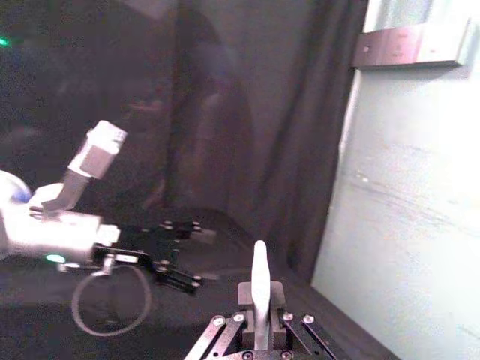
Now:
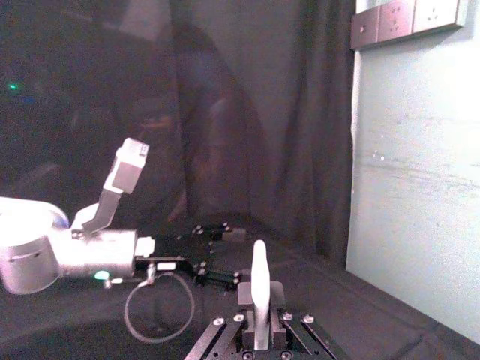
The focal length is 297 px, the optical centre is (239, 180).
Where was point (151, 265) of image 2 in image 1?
[111, 255]
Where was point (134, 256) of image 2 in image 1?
[94, 243]
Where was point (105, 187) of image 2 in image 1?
[71, 168]
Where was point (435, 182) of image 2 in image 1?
[411, 212]
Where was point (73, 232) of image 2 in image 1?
[31, 209]
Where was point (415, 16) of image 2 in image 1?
[420, 47]
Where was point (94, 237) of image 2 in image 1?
[53, 217]
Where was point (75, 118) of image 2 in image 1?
[61, 86]
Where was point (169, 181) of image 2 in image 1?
[149, 167]
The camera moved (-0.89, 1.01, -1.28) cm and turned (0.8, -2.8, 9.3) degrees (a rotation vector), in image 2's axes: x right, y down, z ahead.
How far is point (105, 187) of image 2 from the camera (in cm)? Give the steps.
Match in image 1: (71, 168)
Lens distortion: small
Without the rotation = (71, 168) rotated by (-0.8, 2.8, -9.3) degrees = (90, 198)
Disparity in x = 90 − 105 = -15 px
Pixels from centre = 90 − 239 = -149 px
Depth = (focal length × move right − pixels from centre × move ahead) ÷ disparity = (297 × (-0.89) − (-149) × (-1.28)) ÷ (-15) = (-264.33 − 190.72) ÷ (-15) = -455.05 ÷ (-15) = 30.3 cm
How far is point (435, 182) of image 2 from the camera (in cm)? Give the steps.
Match in image 1: (411, 212)
Lens distortion: small
Without the rotation = (411, 212) rotated by (-0.8, 2.8, -9.3) degrees = (434, 187)
Disparity in y = 187 − 182 = 5 px, too small to triangulate
Estimated depth ≈ 69.8 cm
